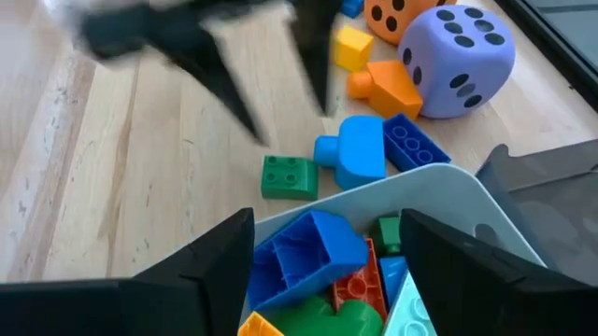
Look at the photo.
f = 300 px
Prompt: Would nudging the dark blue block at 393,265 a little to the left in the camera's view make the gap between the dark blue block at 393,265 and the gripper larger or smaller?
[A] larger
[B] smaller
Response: B

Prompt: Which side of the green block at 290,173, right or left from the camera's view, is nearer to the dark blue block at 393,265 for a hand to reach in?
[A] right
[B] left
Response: A

